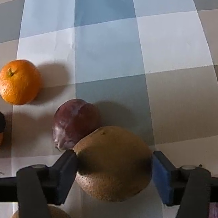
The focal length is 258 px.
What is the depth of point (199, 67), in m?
0.222
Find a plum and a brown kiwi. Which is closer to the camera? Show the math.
Plum: pixel (76, 122), depth ~ 18.7 cm
Brown kiwi: pixel (113, 163), depth ~ 12.9 cm
Depths: 12.9 < 18.7
Answer: brown kiwi
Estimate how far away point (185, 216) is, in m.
0.062
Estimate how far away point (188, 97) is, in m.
0.214
